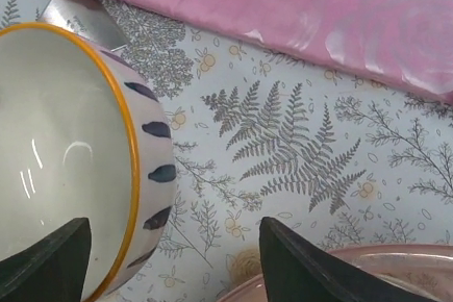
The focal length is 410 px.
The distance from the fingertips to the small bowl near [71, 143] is 2.5 in.
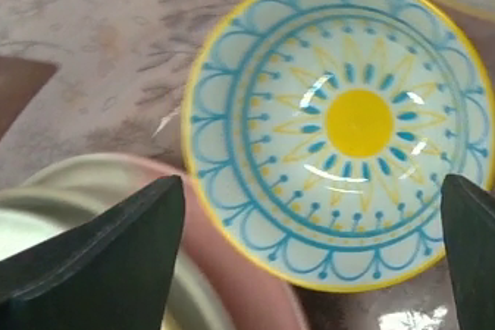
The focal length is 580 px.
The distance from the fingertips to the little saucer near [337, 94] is 4.5 in.
